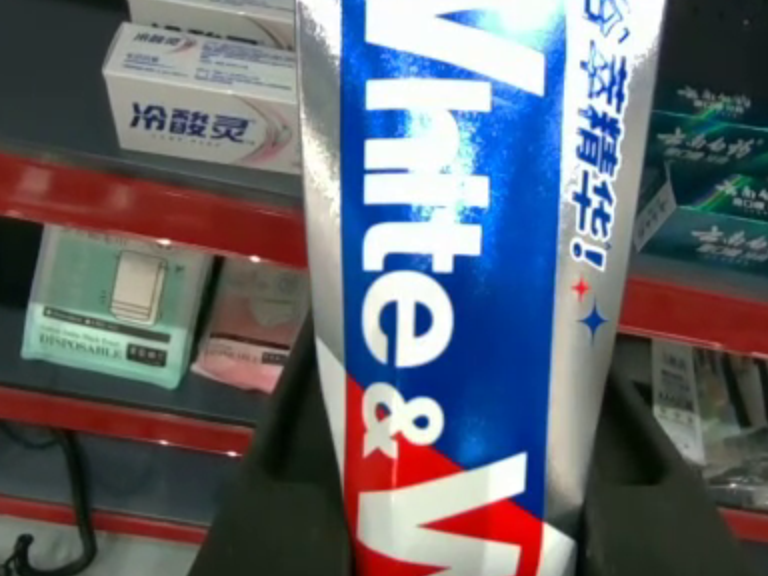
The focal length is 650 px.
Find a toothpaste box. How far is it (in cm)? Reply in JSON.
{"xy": [199, 89], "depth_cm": 34.9}
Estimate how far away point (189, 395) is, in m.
0.76
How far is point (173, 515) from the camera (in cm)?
107.0
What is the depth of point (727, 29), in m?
0.58
